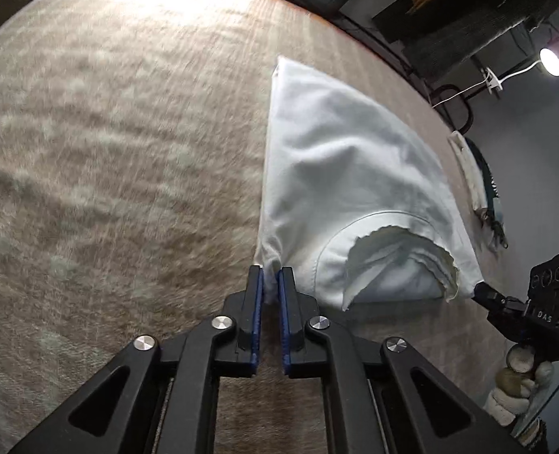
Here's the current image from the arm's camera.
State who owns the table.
Can't tell from the photo
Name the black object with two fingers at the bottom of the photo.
A robot gripper
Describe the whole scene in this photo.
A black two-fingered gripper is at the edge of a folded piece of white fabric lying on a brown wood-grain tabletop. On the right, beyond the table edge, there is a grey floor with part of another black robotic device and some cables. A bright light shows near the top right corner.
Judging by depth only, is the white garment at <353, 181> nearer to the viewer than pixel <119, 312>?
No
